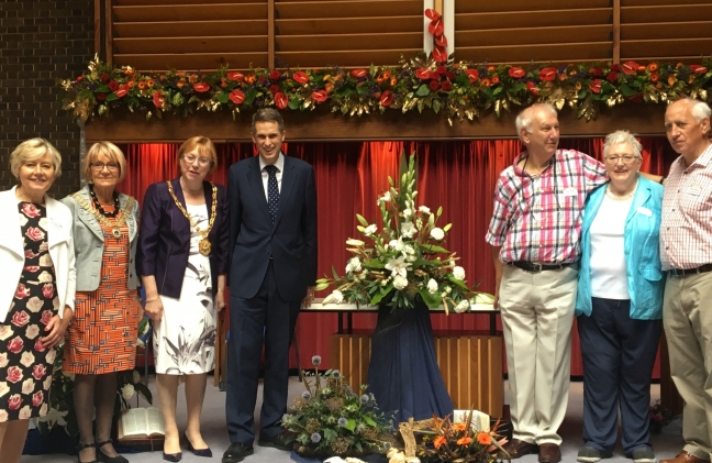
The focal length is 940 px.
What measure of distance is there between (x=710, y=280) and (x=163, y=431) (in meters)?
2.60

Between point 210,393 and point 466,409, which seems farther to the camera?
point 210,393

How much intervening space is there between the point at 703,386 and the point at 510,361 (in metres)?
0.86

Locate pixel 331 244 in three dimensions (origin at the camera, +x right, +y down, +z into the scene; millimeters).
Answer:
(-179, 95, 6769)

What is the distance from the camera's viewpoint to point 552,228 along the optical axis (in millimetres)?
4242

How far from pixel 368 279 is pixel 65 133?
14.5 ft

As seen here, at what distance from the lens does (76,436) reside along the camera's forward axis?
14.5 feet

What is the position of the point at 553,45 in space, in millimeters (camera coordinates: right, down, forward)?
(1255, -1181, 5959)

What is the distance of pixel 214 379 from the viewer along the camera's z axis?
6.31 meters

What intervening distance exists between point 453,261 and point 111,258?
1.69 metres

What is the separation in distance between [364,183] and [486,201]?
2.84 feet

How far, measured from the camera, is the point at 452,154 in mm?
6565

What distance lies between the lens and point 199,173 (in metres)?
4.35

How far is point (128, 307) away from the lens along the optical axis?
423cm

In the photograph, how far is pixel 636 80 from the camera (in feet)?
18.6

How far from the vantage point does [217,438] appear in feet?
15.7

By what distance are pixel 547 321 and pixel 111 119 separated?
134 inches

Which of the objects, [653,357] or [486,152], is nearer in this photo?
[653,357]

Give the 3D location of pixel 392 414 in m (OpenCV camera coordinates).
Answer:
(0.18, 0.89, 4.54)

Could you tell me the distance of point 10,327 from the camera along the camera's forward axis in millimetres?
3565

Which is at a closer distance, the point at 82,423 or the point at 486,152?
the point at 82,423
